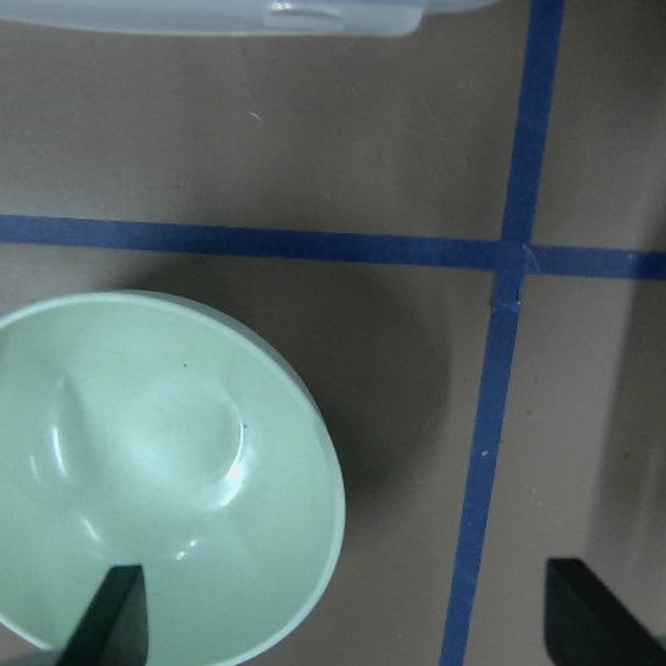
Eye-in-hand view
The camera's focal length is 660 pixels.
remaining end effector advance to the green bowl at 106,430 in centimetres? Answer in JSON.
Answer:
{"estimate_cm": 9.3}
What planar nudge makes the fingers point straight at the green bowl at 106,430 in centimetres? Answer in JSON. Use signs: + is right and down.
Answer:
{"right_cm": -8.3, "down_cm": -1.2}
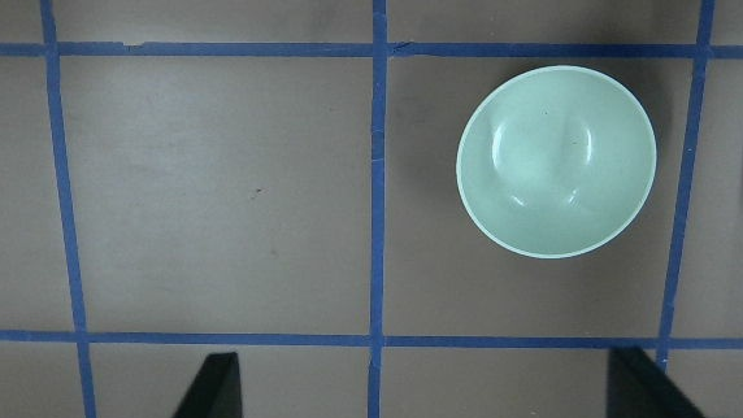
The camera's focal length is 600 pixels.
remaining end effector advance to the green bowl at 556,157 in centimetres? Answer in JSON.
Answer:
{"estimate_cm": 30.1}
What planar nudge makes the fingers point straight at the green bowl at 556,157 in centimetres? Answer in JSON. Positive means right and down.
Answer:
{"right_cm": 12.4, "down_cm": -1.5}
